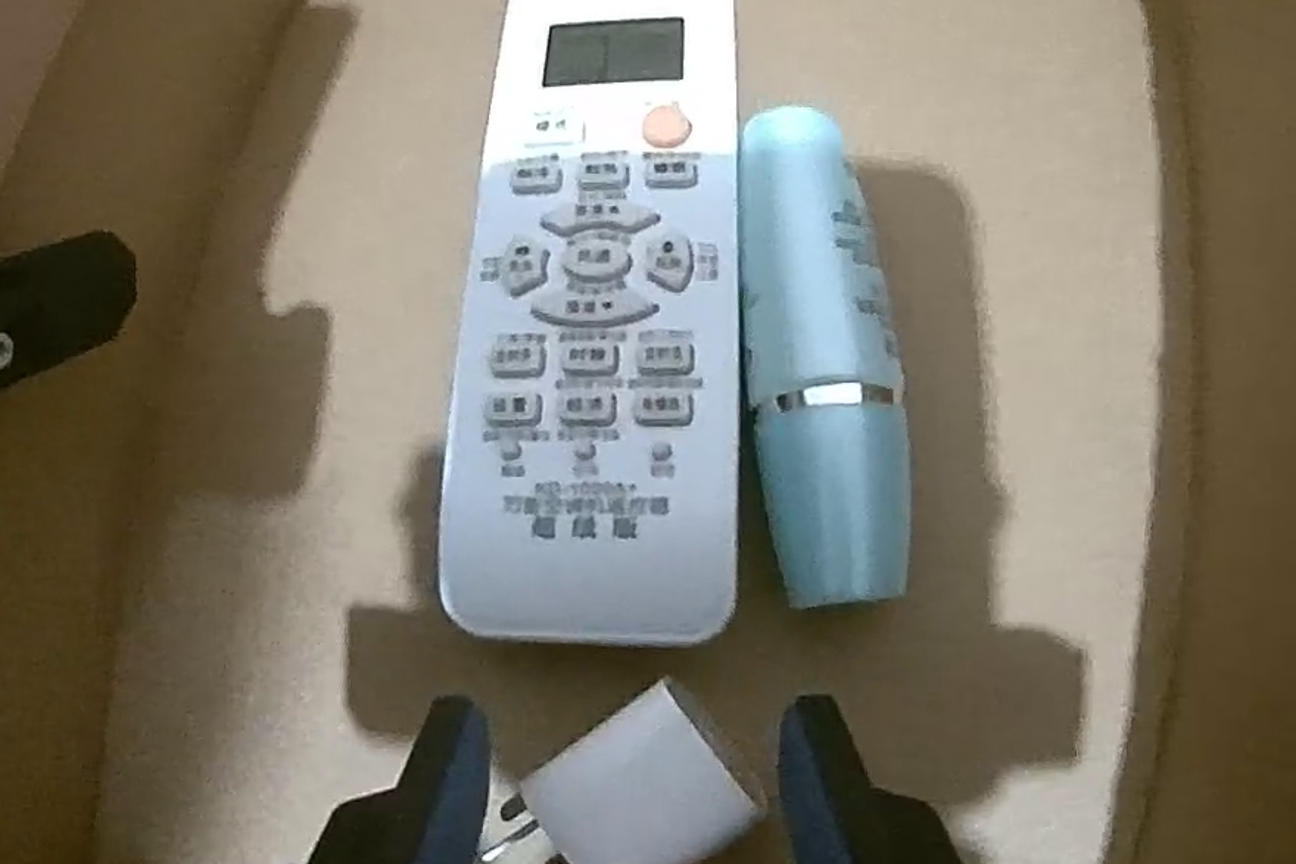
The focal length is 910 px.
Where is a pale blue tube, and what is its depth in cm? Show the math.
Location: (821, 348)
Endpoints: (746, 360), (897, 349)
Size in pixels = √((897 - 746)² + (360 - 349)²) = 151 px
Actual size ≈ 2.4 cm
Depth = focal length × actual size / size in pixels = 910 × 2.4 / 151 = 14.5 cm
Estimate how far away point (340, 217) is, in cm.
18.0
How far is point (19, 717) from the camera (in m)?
0.140
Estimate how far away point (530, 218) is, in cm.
15.3
